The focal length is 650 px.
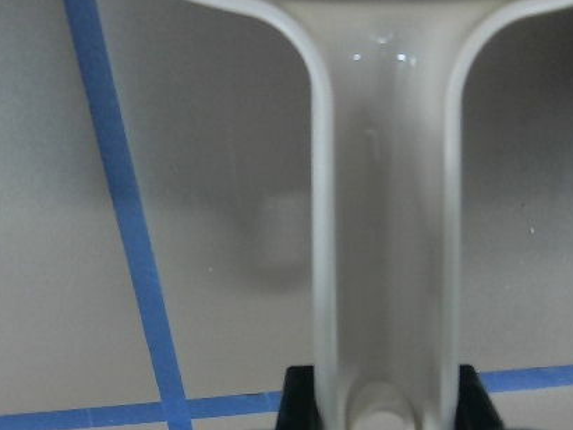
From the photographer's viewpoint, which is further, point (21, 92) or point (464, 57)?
point (21, 92)

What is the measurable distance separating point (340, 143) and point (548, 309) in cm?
13.1

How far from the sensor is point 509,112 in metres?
0.211

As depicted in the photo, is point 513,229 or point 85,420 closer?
point 513,229

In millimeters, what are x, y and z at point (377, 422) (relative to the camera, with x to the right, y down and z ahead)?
(21, 48, 149)

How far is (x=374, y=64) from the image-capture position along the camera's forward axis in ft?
0.497

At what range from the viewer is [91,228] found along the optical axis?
23.2 cm

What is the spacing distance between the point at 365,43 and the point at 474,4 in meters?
0.026

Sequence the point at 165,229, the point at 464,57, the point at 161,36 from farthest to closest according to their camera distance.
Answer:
the point at 165,229 → the point at 161,36 → the point at 464,57

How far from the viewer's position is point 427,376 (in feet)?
0.484

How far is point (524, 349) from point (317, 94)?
15.1 cm

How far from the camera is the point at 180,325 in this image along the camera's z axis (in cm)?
24.5

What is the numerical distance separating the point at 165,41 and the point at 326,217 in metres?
0.093

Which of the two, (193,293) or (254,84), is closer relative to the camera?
(254,84)

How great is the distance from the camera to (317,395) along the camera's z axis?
14.3cm

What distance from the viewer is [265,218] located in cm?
22.8

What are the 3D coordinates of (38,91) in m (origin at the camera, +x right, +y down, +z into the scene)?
(-0.079, -0.039, 0.216)

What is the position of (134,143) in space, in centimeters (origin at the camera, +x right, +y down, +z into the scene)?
(-5.0, -2.4, 22.1)

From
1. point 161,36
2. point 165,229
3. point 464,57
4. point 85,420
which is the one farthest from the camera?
point 85,420

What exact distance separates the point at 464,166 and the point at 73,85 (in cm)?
13.0

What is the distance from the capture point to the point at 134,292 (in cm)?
24.1

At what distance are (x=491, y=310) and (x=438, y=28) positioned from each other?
0.127m

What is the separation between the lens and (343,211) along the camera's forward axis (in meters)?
0.153
